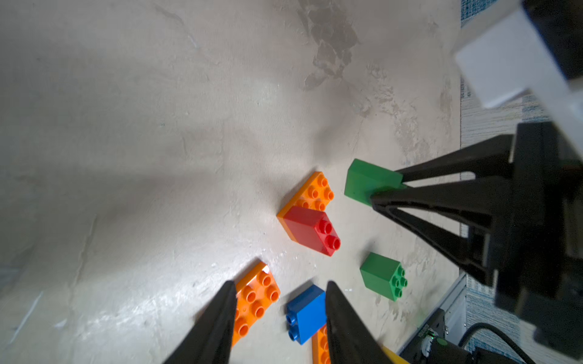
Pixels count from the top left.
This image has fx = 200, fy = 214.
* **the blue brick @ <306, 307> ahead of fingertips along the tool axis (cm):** 5
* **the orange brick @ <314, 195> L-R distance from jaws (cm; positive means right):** 3
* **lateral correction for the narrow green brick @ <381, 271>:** right
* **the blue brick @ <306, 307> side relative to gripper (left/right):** right
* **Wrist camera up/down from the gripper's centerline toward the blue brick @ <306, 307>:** down
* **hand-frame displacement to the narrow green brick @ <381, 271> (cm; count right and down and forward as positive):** [12, 12, 11]
